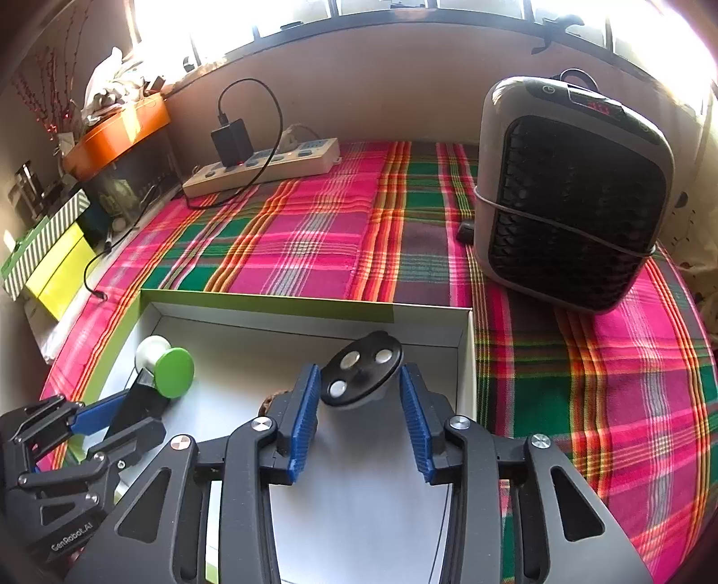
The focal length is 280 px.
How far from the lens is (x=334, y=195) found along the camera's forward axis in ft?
0.904

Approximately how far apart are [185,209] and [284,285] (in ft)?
0.959

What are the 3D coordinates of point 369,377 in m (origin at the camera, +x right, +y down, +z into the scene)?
(0.006, 0.033, 0.118)

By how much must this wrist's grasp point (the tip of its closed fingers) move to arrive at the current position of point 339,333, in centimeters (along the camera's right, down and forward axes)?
(-1.1, -1.9, 2.5)

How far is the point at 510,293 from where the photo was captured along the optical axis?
16.3 centimetres

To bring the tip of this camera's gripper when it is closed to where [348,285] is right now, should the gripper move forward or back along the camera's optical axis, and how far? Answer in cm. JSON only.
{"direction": "forward", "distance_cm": 6.1}

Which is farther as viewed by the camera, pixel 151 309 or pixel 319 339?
pixel 151 309

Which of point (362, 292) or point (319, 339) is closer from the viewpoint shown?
point (319, 339)

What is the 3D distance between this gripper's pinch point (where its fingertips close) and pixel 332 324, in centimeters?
3.4

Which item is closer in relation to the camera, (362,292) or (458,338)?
(458,338)

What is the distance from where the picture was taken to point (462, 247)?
199 millimetres

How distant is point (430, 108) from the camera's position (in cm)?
32.0

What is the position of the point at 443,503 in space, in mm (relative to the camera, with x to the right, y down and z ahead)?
(39, 91, 96)

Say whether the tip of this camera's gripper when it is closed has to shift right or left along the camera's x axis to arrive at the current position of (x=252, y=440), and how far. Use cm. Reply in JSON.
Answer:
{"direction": "left", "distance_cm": 3.1}

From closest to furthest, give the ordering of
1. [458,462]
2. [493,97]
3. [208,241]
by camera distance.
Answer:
[458,462] < [493,97] < [208,241]

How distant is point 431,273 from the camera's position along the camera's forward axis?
18.6 cm

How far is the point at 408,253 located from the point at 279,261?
0.103 meters

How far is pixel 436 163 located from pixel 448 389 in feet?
0.914

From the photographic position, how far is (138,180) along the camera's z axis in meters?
0.371

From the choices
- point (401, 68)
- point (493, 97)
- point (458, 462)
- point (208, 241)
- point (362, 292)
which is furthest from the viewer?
point (401, 68)

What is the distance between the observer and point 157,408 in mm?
130

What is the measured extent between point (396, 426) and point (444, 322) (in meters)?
0.056

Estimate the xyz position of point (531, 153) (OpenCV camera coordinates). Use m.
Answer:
(0.082, -0.069, 0.097)

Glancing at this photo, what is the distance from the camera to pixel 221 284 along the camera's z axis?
0.213m

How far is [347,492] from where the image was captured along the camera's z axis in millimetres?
107

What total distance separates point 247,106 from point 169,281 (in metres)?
0.338

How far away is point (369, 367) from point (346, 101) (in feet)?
1.301
